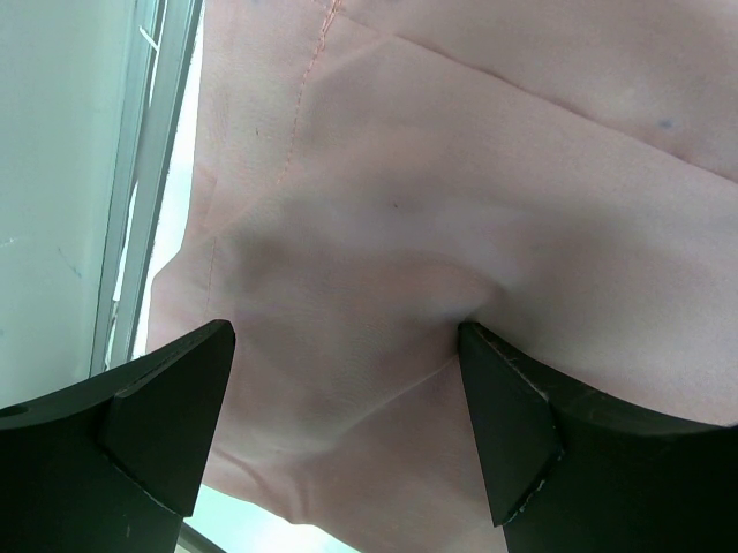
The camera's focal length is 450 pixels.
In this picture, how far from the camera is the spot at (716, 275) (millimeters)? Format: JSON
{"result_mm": 106}
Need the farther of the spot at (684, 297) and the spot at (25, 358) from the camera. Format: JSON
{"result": "spot at (25, 358)"}
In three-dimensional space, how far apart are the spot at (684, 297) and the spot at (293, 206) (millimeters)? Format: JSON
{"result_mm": 107}
